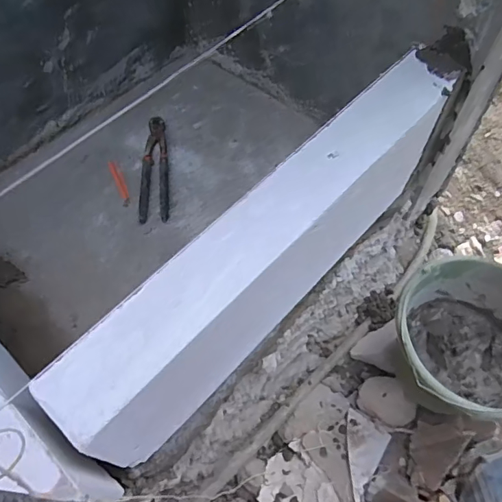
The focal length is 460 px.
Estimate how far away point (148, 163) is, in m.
0.776
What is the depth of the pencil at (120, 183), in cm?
77.6
